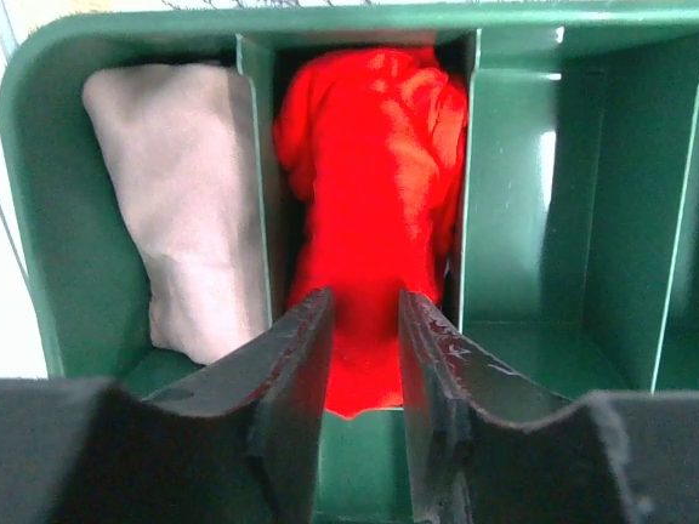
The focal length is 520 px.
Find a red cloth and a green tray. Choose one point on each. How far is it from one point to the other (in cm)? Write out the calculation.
Red cloth: at (370, 123), depth ≈ 14.2 cm
Green tray: at (666, 266), depth ≈ 15.8 cm
Difference across the image ≈ 9.9 cm
Depth difference = 15.8 - 14.2 = 1.6 cm
Distance = √(difference across the image² + depth difference²) = √(9.9² + 1.6²) = 10.0 cm
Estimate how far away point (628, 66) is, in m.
0.180
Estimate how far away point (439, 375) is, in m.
0.084
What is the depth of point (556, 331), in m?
0.223
